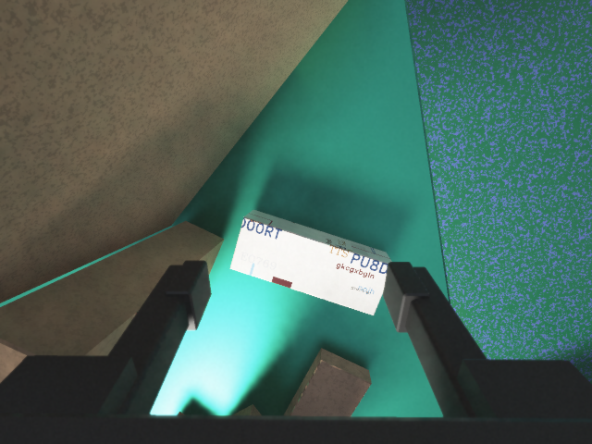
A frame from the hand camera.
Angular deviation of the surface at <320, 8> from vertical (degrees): 0 degrees
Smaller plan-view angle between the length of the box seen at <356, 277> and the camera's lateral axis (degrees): 17 degrees
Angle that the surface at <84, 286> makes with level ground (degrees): 90 degrees
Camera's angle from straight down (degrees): 13 degrees
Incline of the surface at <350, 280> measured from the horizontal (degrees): 0 degrees
